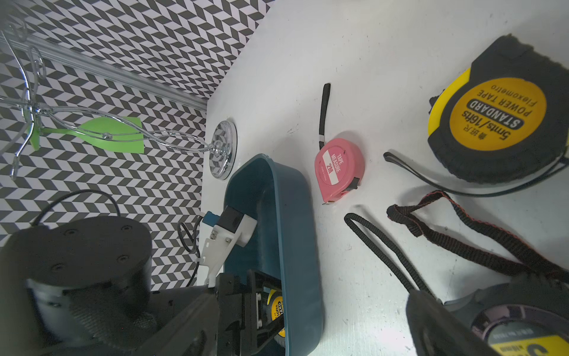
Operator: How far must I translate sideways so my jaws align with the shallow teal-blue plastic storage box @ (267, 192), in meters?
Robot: 0.052 m left.
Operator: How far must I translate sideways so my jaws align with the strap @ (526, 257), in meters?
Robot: 0.137 m right.
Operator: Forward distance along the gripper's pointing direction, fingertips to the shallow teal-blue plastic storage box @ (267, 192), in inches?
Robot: Roughly 9.4 in.
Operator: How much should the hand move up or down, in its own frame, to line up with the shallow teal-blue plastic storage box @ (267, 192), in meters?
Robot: 0.075 m down.
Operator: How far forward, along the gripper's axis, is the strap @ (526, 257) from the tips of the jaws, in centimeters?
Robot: Roughly 2.7 cm.
